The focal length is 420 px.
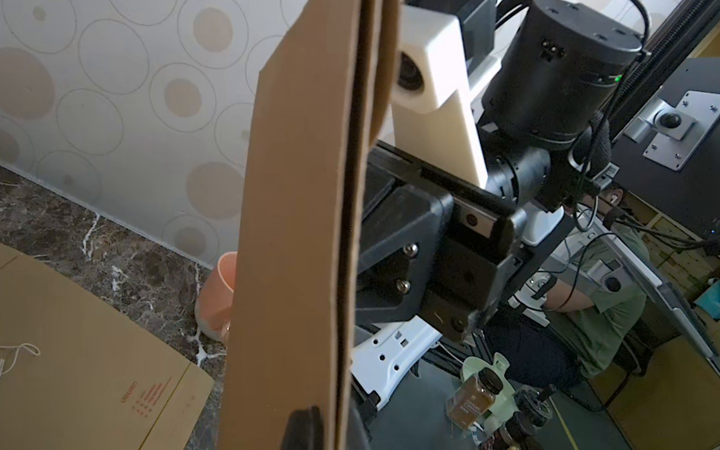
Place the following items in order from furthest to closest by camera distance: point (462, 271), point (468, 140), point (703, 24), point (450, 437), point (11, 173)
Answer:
point (450, 437) → point (703, 24) → point (11, 173) → point (462, 271) → point (468, 140)

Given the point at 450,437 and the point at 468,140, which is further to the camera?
the point at 450,437

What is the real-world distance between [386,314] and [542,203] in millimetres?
149

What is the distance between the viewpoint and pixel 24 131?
0.634 meters

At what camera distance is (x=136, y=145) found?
66.4cm

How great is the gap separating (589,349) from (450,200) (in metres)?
1.691

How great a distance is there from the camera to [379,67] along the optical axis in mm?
68

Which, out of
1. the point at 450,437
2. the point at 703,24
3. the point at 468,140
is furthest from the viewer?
the point at 450,437

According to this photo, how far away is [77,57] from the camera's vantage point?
593 millimetres

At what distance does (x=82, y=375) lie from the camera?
45.4cm

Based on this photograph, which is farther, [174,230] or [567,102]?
[174,230]

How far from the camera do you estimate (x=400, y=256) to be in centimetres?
20.5

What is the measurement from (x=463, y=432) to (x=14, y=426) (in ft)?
2.212

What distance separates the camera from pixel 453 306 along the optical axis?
21.6 cm

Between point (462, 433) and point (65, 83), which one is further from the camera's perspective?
point (462, 433)

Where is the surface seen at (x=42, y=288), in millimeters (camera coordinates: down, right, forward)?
(72, -386, 487)

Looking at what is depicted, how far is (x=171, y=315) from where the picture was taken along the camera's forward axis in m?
0.591

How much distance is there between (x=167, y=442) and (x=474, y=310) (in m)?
0.410

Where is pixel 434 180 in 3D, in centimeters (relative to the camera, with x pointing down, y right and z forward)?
(-2.2, 3.7, 21.7)

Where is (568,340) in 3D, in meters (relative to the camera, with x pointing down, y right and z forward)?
(0.382, 0.739, 1.642)

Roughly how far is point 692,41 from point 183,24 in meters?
0.742

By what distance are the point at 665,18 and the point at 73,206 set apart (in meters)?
0.929

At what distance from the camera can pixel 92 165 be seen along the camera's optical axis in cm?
67.2
